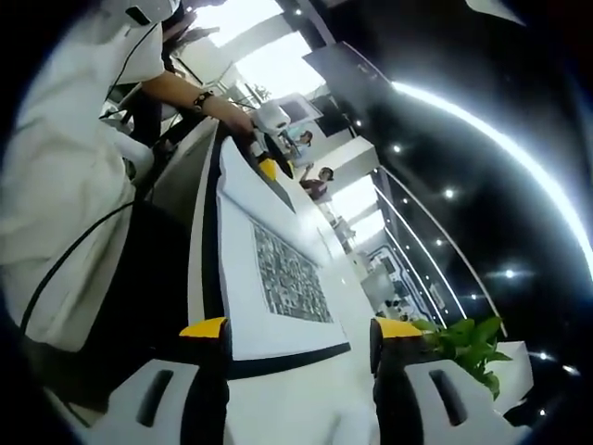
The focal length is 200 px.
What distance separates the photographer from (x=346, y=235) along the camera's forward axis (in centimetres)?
349.7

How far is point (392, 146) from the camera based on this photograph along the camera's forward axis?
12.133 feet

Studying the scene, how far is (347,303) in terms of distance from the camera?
546 millimetres

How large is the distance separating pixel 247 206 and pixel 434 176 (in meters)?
3.824

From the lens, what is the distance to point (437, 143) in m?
2.315

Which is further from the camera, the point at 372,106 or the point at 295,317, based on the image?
the point at 372,106

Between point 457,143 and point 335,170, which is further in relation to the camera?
point 335,170

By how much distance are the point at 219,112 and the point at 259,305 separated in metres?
0.447

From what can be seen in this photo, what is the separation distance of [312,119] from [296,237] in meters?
0.926

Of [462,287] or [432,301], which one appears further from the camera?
[432,301]

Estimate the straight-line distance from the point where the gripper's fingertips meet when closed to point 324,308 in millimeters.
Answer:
223

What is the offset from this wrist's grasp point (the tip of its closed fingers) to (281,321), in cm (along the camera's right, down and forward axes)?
(-3.0, 3.8, 5.7)

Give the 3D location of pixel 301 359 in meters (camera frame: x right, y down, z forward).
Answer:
(0.002, 0.138, 0.176)

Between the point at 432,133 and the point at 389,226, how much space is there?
3.742m

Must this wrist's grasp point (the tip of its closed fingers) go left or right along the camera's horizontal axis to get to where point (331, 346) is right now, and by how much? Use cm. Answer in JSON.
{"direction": "right", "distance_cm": 3.7}

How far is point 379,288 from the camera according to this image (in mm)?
1873

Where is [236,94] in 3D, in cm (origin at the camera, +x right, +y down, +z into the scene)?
(-85.5, -184.1, 208.0)

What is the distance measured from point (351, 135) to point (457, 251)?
4000mm

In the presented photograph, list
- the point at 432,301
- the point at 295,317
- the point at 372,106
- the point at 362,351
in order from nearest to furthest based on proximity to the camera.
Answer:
the point at 295,317 < the point at 362,351 < the point at 372,106 < the point at 432,301

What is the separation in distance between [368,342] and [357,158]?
181.63 inches

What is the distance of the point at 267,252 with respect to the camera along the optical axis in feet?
0.802

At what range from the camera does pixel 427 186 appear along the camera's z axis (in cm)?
329.6

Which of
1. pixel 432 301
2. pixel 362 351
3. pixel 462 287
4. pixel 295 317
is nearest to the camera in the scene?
pixel 295 317

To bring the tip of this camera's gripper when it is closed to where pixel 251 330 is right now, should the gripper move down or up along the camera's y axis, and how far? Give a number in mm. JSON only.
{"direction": "down", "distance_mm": 26}

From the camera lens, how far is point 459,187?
238.6cm

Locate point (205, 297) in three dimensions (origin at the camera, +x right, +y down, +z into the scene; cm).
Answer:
(-6.8, 4.8, 12.2)

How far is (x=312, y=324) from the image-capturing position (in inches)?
9.77
